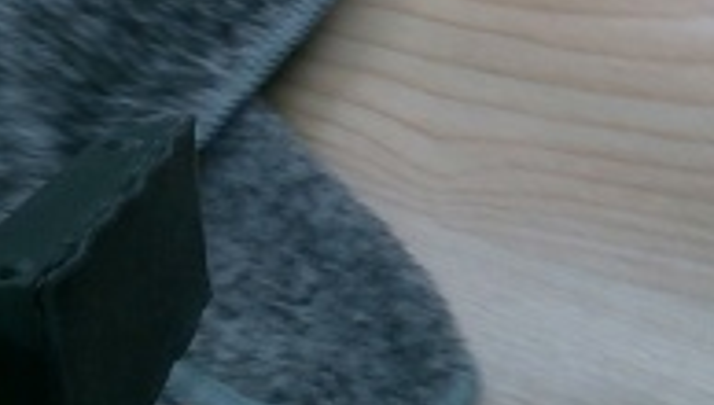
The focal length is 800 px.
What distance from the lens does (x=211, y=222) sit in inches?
6.00

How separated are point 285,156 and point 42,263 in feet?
0.281

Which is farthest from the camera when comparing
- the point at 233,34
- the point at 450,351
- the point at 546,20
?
the point at 546,20

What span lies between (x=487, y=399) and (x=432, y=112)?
61mm

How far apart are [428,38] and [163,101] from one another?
2.44 inches

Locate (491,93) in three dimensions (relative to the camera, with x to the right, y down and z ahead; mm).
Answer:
(29, -24, 171)

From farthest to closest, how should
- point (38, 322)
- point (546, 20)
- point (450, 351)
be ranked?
point (546, 20) → point (450, 351) → point (38, 322)

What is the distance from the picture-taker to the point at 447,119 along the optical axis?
0.554 ft

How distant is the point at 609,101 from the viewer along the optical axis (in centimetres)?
16.7

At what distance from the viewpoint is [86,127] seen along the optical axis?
14.6 centimetres

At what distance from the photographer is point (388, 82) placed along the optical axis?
0.574 feet

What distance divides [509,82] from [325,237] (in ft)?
0.183

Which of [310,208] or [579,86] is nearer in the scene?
[310,208]

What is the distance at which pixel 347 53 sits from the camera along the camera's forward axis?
180 mm

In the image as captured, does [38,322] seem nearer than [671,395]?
Yes

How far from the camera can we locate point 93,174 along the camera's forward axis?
0.084 meters

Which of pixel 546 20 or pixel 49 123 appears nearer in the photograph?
pixel 49 123

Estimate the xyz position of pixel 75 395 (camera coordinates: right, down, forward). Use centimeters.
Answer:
(-2.3, 1.6, 7.2)

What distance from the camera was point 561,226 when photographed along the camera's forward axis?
0.508 feet

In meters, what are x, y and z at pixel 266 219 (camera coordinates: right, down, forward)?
(-0.016, 0.003, 0.150)

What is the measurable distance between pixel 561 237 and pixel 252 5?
0.250ft

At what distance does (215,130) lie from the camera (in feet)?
0.500

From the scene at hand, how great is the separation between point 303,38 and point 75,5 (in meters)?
0.055
